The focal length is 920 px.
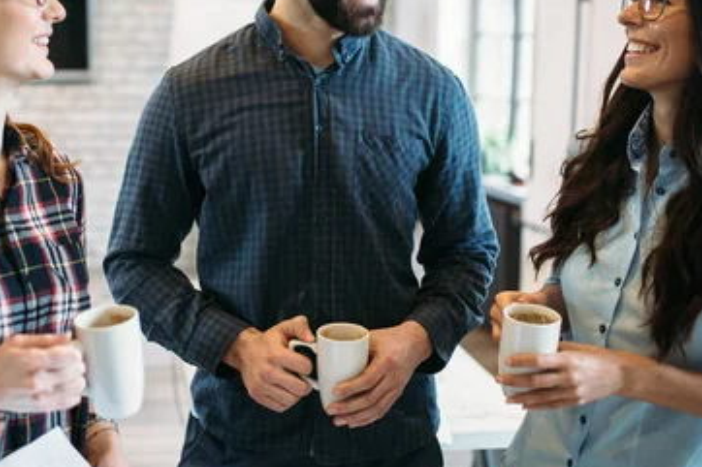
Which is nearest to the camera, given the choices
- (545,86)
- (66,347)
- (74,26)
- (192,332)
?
(66,347)

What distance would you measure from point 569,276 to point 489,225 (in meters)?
0.17

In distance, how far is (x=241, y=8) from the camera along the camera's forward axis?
4944 mm

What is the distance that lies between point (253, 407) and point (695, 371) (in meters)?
0.65

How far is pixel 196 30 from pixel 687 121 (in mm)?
3913

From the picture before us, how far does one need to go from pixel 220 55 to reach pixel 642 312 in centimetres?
77

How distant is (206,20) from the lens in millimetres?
4933

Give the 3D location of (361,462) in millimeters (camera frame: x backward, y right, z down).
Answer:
(-1501, 15, 364)

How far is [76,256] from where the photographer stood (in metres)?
1.22

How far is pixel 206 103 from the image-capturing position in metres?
1.47

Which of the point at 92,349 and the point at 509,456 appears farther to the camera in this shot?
the point at 509,456

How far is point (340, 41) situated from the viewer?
1490 millimetres

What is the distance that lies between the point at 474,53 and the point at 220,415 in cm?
470

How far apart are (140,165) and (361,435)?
0.56m

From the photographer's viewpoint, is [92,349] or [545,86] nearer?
[92,349]

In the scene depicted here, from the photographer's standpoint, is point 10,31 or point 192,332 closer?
point 10,31

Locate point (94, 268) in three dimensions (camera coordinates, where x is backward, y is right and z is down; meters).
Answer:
(-6.48, -1.83, 0.25)

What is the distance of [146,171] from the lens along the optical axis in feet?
4.86

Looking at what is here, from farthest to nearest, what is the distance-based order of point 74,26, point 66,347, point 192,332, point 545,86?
point 74,26, point 545,86, point 192,332, point 66,347

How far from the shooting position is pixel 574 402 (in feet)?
4.08

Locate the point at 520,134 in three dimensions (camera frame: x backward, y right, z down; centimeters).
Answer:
(-522, 93, -55)

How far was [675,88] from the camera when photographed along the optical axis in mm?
1410

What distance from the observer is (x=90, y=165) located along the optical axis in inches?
248
